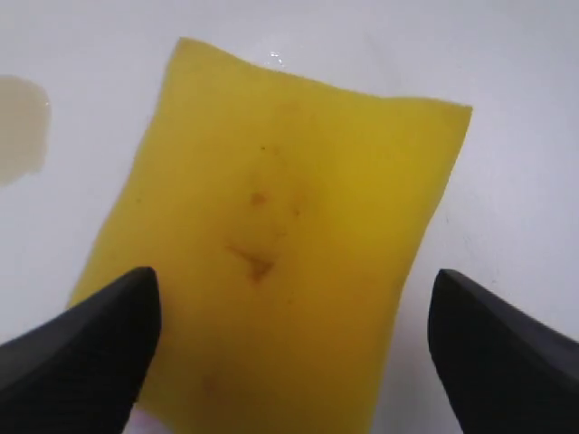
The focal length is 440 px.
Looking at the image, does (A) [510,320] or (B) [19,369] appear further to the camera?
(A) [510,320]

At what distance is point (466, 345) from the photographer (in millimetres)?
99

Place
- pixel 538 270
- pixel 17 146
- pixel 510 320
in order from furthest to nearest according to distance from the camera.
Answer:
pixel 17 146 > pixel 538 270 > pixel 510 320

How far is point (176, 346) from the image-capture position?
13.4cm

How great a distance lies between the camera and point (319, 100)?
0.462ft

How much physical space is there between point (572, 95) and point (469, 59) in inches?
1.73

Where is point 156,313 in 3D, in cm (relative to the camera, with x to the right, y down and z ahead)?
(-3.5, 3.0, 11.9)

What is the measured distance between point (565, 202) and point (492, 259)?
0.119 ft

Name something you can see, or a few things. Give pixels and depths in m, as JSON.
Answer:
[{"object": "sponge", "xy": [281, 225], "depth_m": 0.137}]

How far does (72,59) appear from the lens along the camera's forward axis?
0.247m

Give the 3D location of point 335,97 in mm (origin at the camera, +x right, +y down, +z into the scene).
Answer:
(15, -32, 141)

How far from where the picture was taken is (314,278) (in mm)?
134

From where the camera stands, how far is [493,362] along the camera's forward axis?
8.8 cm

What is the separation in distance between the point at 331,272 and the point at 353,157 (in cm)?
3.6

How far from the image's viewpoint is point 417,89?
201mm

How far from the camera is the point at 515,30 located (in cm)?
19.6

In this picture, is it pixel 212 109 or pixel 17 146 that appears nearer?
pixel 212 109

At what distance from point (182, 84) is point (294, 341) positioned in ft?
0.303
